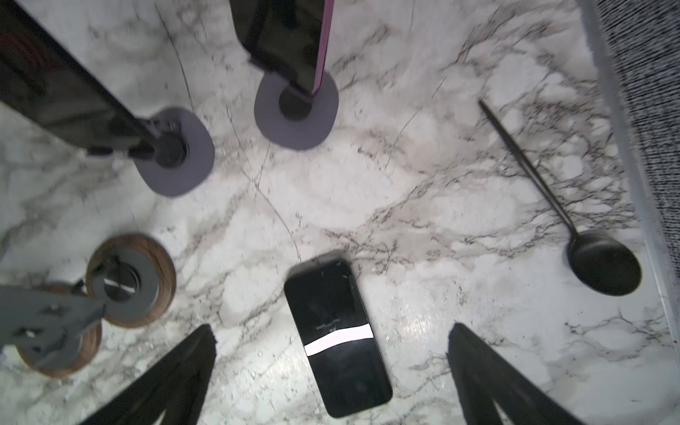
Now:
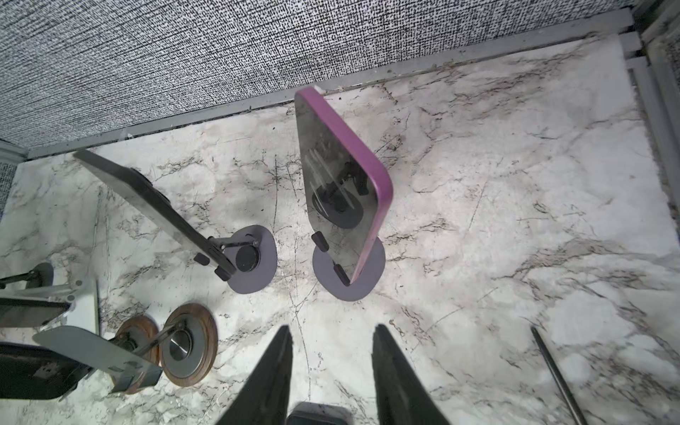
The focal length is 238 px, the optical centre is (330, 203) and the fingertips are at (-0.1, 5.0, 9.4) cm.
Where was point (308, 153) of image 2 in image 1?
out of view
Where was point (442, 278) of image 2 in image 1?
[397, 87]
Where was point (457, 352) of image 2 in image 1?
[424, 150]
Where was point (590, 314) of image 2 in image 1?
[518, 71]
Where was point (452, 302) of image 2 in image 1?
[411, 107]
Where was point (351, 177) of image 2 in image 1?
out of view
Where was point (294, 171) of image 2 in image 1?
[193, 20]
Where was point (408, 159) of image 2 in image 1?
out of view
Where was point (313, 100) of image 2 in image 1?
out of view
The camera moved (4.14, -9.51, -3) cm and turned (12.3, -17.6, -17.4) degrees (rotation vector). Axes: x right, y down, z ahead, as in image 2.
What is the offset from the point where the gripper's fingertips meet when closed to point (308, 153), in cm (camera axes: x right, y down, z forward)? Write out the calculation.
In image 1: out of view, so can't triangulate
Depth by eye ~ 14.1 cm
Right of the camera ~ -1.3 cm
Down from the camera ~ -2.8 cm
Offset = (right, down, depth) - fingertips = (-1.3, -2.8, 14.1) - (-0.1, 5.0, 9.4) = (-1.2, -7.8, 4.7) cm
Between the fingers? no
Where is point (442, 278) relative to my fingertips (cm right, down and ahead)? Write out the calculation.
In image 1: (397, 87)
Lens distortion: small, but non-square pixels can throw off triangulation
Depth by eye ~ 24.3 cm
Right of the camera ~ 11.6 cm
Down from the camera ~ 7.2 cm
Offset = (right, down, depth) - fingertips = (11.6, 7.2, 24.3) - (-0.1, 5.0, 9.4) = (11.7, 2.2, 14.9) cm
Between the fingers? no
